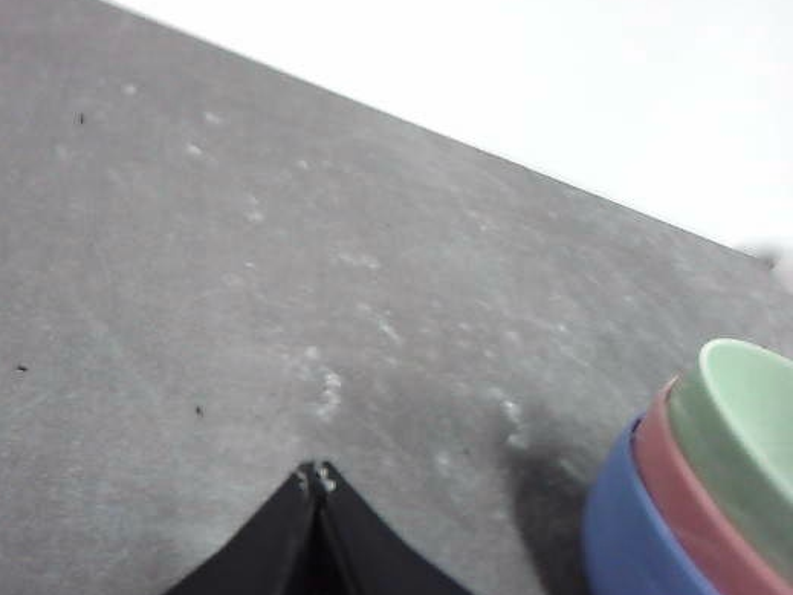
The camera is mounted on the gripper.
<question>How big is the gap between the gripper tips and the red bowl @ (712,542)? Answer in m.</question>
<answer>0.170 m</answer>
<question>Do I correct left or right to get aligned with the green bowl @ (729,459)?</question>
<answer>right</answer>
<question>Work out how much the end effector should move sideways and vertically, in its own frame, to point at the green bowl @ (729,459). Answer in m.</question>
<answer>right by 0.139 m and down by 0.046 m</answer>
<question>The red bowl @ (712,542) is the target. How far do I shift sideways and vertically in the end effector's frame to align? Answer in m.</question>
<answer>right by 0.132 m and down by 0.071 m</answer>
